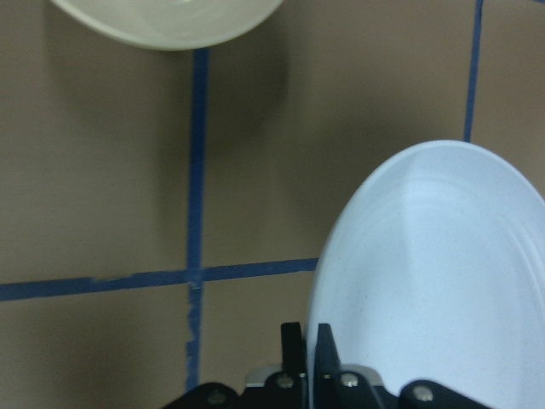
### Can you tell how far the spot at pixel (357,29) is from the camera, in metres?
0.312 metres

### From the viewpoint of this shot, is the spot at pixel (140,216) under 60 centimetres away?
yes

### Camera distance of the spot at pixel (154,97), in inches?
10.3 inches

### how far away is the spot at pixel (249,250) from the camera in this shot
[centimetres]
30.2 centimetres

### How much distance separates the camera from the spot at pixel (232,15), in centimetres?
26.0 centimetres

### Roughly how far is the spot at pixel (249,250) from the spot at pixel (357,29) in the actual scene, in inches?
7.6 inches

